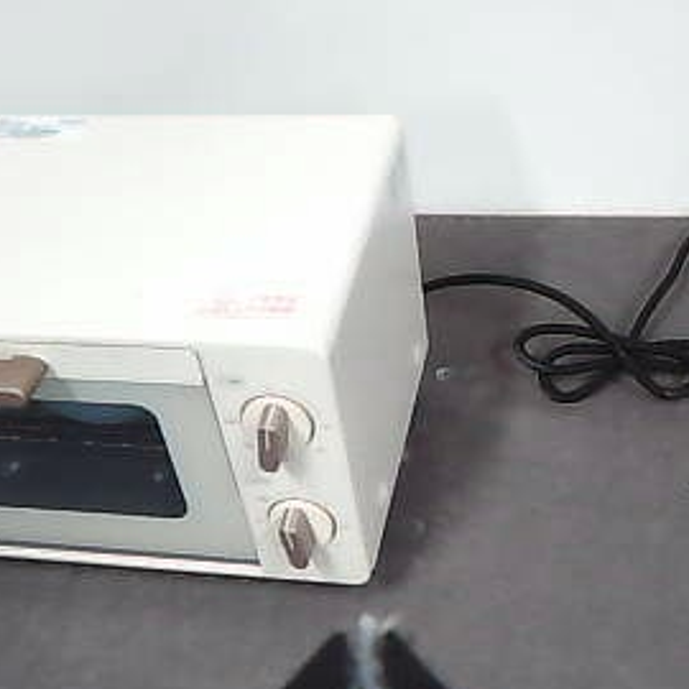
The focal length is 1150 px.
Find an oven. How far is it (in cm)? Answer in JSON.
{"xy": [54, 340], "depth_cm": 54.3}
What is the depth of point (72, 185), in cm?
63.3
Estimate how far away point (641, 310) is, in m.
0.827
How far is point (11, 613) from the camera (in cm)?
68.7
